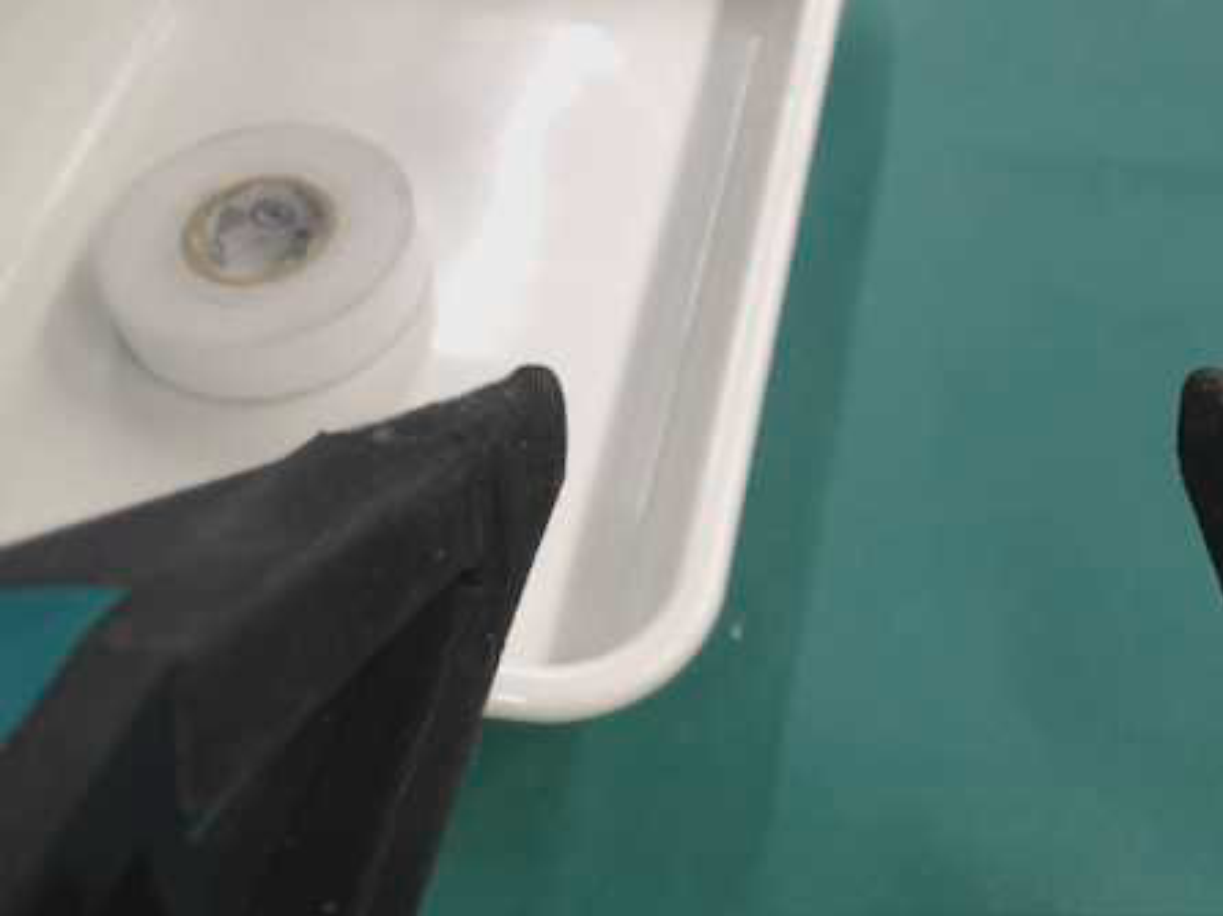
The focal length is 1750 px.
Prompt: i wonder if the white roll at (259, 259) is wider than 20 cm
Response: No

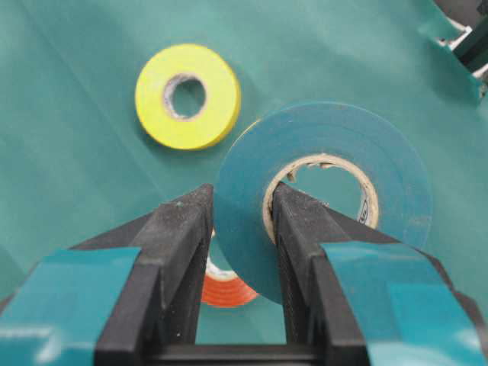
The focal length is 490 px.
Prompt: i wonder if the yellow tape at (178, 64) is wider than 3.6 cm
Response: Yes

